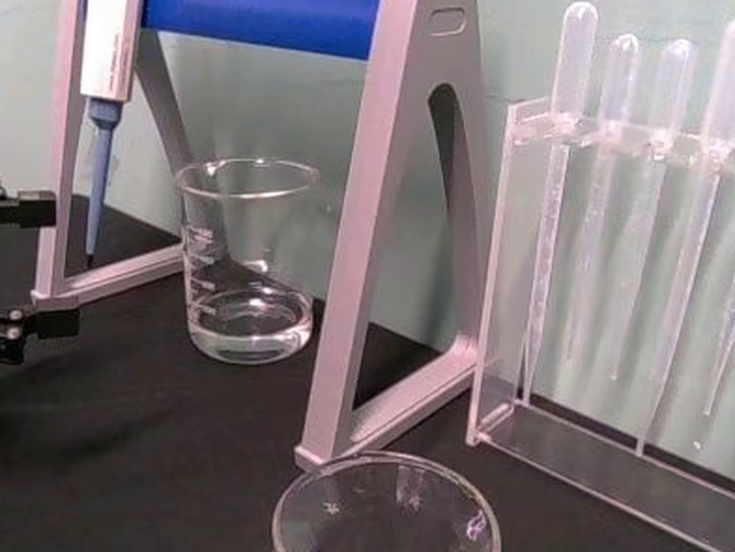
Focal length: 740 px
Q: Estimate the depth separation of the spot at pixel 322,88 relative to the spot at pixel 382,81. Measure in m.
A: 0.184 metres
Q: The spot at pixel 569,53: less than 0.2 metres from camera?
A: no
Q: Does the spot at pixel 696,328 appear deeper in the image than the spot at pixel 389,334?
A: no
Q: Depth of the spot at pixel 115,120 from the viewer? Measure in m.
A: 0.451 metres
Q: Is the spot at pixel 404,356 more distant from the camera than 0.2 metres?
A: yes
